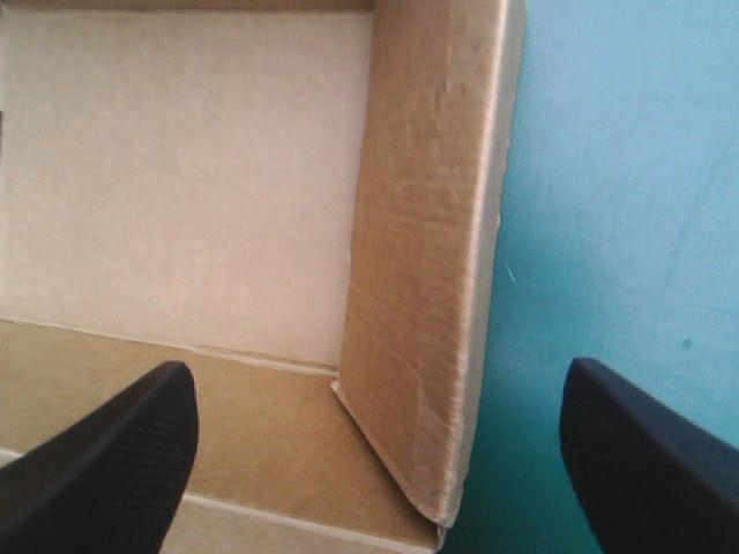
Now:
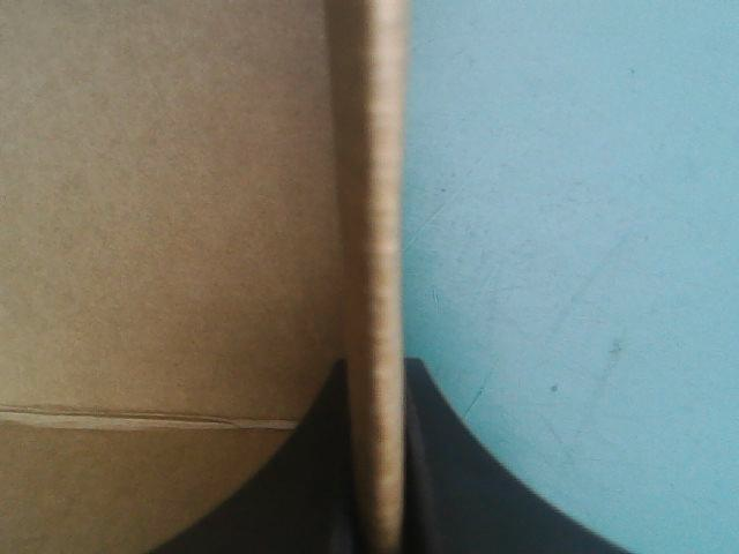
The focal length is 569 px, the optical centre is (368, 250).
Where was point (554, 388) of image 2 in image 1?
[689, 356]
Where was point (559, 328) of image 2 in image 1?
[676, 284]
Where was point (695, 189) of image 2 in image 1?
out of view
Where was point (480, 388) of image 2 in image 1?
hidden
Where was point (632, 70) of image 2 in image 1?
out of view
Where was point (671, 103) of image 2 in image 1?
out of view
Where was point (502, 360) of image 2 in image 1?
[615, 339]
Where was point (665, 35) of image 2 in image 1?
out of view
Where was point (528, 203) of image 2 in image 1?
[595, 147]
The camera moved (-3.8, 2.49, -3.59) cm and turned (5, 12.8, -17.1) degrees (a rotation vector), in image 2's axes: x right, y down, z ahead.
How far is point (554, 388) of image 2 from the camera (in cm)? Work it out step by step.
In image 1: (689, 356)
Lens distortion: small
With the camera's turn undone = (689, 356) rotated by (-5, -12.8, 17.1) degrees = (497, 463)
Parallax in y = 463 − 388 = 75 px
Pixels from centre = 463 − 250 = 213 px
Depth = (focal length × move down − pixels from centre × move ahead) ÷ parallax = (569 × 2.49 − 213 × (-3.59)) ÷ 75 = (1416.81 − (-764.67)) ÷ 75 = 2181.48 ÷ 75 = 29.1 cm
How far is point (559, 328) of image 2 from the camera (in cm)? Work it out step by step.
In image 1: (676, 284)
Lens distortion: small
With the camera's turn undone = (676, 284) rotated by (-5, -12.8, 17.1) degrees = (504, 394)
Parallax in y = 394 − 328 = 66 px
Pixels from centre = 394 − 250 = 144 px
Depth = (focal length × move down − pixels from centre × move ahead) ÷ parallax = (569 × 2.49 − 144 × (-3.59)) ÷ 66 = (1416.81 − (-516.96)) ÷ 66 = 1933.77 ÷ 66 = 29.3 cm
